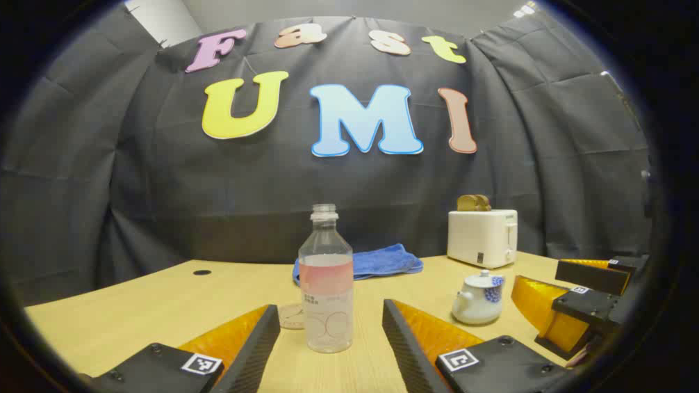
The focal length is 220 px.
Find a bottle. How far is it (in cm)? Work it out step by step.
Position in the image: (325, 251)
Opposite edges: (299, 279), (353, 277)
Span in the image = sqrt((353 - 299)**2 + (279 - 277)**2) = 54 px
True span ~ 5.9 cm
Depth = focal length * true span / span in the image = 220 * 5.9 / 54 = 24.0 cm
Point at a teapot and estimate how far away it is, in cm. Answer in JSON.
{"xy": [477, 303], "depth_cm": 23.9}
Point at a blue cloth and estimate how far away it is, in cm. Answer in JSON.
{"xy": [387, 261], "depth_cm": 59.1}
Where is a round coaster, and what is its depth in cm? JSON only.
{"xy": [291, 315], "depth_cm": 34.2}
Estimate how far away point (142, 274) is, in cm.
69.0
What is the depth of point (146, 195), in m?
0.700
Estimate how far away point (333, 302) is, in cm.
22.4
